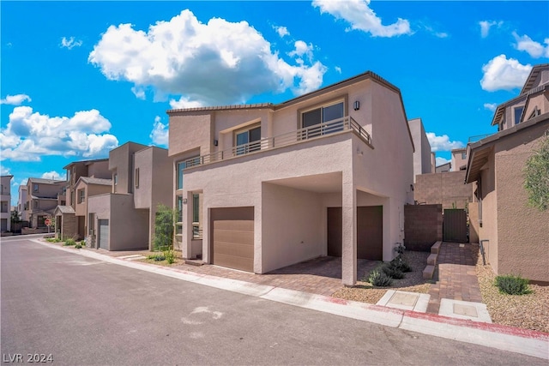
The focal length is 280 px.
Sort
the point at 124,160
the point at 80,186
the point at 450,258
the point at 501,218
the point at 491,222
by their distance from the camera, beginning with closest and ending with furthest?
the point at 501,218 < the point at 491,222 < the point at 450,258 < the point at 124,160 < the point at 80,186

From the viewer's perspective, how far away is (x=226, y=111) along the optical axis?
15273 millimetres

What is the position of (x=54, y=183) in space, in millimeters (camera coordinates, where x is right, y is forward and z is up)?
(-40896, 52531, 0)

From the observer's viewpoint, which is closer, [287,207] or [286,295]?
[286,295]

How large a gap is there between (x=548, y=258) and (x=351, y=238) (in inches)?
207

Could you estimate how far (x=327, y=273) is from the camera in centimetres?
1092

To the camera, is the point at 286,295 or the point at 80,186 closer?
the point at 286,295

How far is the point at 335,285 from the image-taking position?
932 cm

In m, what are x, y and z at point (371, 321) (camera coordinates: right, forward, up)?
(2.20, 6.39, -3.14)

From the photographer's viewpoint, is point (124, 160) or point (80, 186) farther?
point (80, 186)

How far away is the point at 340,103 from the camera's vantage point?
12031mm

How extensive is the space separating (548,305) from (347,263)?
4.65 metres

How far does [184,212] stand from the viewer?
50.7 ft

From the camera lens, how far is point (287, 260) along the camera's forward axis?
40.6 feet

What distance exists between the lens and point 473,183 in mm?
21016

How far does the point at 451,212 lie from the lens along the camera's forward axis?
55.8ft

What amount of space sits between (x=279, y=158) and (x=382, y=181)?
4.64 metres

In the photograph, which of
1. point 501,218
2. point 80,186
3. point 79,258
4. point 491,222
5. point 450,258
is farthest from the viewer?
point 80,186

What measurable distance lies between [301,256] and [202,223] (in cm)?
509

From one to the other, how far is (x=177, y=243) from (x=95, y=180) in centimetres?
1704

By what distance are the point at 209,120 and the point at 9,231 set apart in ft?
164

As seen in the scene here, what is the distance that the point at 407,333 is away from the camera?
5.79 metres

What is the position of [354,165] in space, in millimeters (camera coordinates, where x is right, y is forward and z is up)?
(2547, 8977, 572)
